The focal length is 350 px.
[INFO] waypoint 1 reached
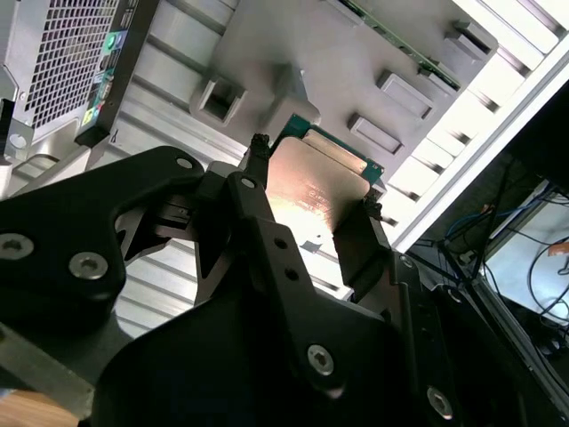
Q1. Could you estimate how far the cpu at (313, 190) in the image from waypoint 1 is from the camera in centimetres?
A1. 14.5

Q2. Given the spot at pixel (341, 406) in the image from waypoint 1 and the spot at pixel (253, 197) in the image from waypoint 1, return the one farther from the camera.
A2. spot at pixel (253, 197) in the image from waypoint 1

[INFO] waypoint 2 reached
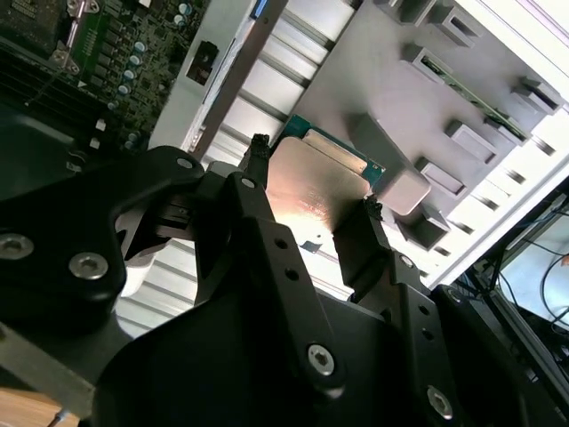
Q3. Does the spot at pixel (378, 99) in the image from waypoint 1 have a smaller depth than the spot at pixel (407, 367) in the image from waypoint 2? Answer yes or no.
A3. no

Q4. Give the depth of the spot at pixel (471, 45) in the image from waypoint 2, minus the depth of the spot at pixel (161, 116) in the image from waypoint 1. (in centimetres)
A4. -5.6

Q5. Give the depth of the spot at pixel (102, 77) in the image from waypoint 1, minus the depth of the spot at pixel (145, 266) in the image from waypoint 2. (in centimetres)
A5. 5.5

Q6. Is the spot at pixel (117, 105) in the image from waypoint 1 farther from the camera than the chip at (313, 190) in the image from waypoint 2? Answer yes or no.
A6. yes

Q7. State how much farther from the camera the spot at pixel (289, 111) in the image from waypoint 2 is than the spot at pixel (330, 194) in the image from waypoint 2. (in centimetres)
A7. 20.4

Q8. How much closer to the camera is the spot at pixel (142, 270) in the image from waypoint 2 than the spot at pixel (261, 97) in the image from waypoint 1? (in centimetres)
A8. 9.8

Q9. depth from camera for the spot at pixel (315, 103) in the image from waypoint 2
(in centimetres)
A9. 34.3

